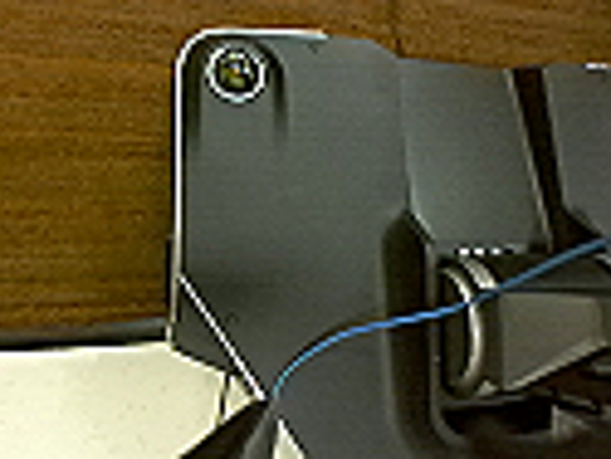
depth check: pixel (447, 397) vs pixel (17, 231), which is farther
pixel (17, 231)
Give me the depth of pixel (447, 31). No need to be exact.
approximately 74 centimetres
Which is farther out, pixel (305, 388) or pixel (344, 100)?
pixel (344, 100)
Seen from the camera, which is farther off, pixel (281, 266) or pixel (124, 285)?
pixel (124, 285)
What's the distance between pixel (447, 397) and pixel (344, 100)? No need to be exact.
approximately 31 centimetres
